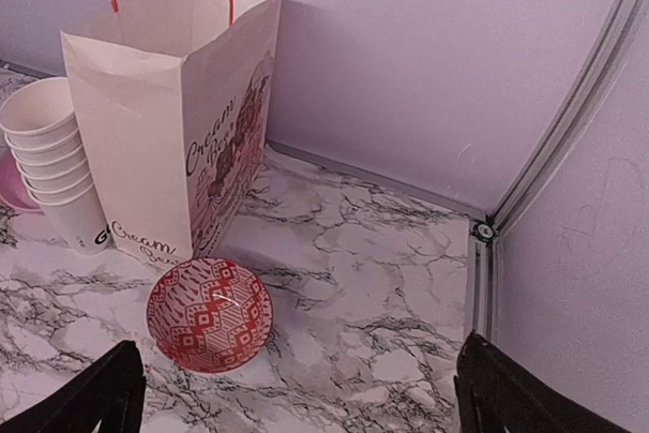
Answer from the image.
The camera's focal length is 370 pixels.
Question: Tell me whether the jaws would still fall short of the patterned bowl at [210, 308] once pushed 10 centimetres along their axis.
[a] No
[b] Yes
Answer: b

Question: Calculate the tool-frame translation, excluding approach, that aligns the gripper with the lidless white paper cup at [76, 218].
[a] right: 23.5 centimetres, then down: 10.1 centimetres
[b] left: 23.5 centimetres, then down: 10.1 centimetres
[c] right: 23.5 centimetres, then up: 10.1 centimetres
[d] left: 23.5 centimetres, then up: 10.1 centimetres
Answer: b

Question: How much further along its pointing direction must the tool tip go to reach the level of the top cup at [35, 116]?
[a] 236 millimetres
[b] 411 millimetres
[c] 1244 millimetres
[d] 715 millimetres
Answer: a

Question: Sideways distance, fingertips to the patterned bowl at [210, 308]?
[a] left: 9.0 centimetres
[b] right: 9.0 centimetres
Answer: a

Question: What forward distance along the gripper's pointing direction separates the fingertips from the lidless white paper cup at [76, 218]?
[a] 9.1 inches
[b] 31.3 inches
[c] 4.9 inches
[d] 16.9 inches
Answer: a

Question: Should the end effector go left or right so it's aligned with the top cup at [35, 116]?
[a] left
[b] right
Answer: a

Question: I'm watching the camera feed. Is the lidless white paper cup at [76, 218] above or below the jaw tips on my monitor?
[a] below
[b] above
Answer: b

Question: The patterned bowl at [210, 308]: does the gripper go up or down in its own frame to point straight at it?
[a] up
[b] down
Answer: b

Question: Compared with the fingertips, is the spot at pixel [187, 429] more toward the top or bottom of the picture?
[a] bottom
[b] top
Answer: a

